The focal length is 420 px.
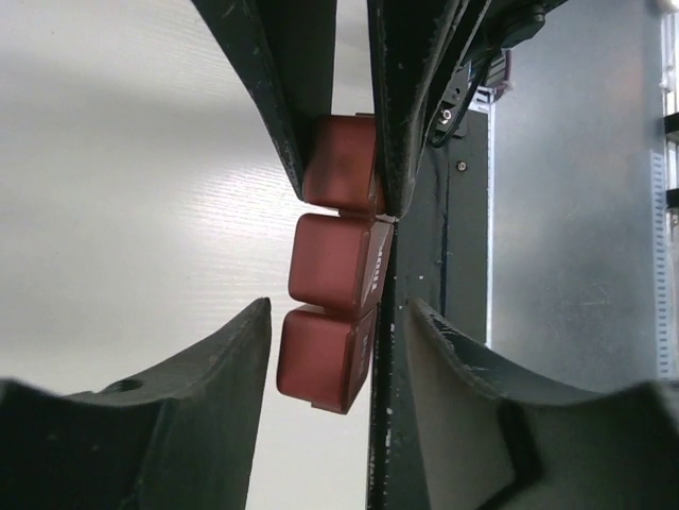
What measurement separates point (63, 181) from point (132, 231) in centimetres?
5.4

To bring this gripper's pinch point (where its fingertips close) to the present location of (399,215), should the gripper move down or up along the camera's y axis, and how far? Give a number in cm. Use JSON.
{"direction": "up", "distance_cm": 3.1}

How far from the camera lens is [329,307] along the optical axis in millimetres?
121

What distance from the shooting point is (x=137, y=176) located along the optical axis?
30.1 cm

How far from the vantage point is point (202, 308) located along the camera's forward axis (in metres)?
0.315

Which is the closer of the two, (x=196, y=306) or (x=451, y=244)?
(x=196, y=306)

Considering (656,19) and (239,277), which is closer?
(239,277)

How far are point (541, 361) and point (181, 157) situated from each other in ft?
1.442

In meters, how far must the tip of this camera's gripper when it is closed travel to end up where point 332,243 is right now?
0.038

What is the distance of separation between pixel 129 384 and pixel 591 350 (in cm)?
58.3

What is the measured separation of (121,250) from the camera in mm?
293

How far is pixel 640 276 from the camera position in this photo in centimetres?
59.3

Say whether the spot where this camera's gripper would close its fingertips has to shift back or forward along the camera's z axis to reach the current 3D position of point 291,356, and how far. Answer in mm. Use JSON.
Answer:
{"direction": "back", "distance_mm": 26}

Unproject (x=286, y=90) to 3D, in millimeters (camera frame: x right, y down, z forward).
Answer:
(-14, -42, 104)

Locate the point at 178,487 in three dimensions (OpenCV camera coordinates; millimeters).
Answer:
(-28, 39, 70)

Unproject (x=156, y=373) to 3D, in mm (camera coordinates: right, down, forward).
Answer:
(-39, 24, 85)

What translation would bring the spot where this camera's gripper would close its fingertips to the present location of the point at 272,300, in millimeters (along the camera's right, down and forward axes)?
(-57, 17, 193)

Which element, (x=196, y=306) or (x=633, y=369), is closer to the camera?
(x=196, y=306)

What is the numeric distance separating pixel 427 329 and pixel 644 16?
817 mm

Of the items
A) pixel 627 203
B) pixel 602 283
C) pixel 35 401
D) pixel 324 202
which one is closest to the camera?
pixel 35 401

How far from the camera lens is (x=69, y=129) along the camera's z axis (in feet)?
0.928

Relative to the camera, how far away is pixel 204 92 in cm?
32.7

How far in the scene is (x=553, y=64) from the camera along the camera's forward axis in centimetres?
53.7

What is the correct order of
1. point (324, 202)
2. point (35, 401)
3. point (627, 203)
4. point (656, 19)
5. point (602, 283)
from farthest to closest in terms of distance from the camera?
1. point (656, 19)
2. point (627, 203)
3. point (602, 283)
4. point (324, 202)
5. point (35, 401)

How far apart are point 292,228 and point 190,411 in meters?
0.286

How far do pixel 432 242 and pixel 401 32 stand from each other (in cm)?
35.0

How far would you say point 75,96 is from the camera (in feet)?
0.939
